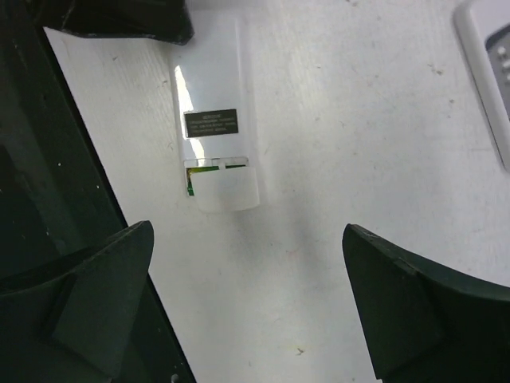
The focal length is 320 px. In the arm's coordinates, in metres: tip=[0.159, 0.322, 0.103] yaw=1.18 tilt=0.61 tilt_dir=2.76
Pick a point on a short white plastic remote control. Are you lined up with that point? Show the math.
Short white plastic remote control: pixel (482, 20)
Where the gripper would land if lowered straight down: (249, 186)
Offset right in the image ~ 0.152 m
Offset up in the image ~ 0.114 m
Image right, in the arm's axes = (cos(yaw), sin(yaw)) = (cos(1.18), sin(1.18)) = (0.381, 0.925)
Image up, in the arm's axes = (-sin(yaw), cos(yaw)) = (-0.925, 0.381)
Move = offset right * image right + offset up * image up = 0.152 * (0.381, 0.925) + 0.114 * (-0.925, 0.381) = (-0.048, 0.184) m
New position = tip + move = (0.159, 0.322) + (-0.048, 0.184) = (0.111, 0.506) m
Length of the move = sqrt((-0.048)**2 + 0.184**2) = 0.190 m
Lined up (within 0.02 m)? 0.190 >= 0.02, so no
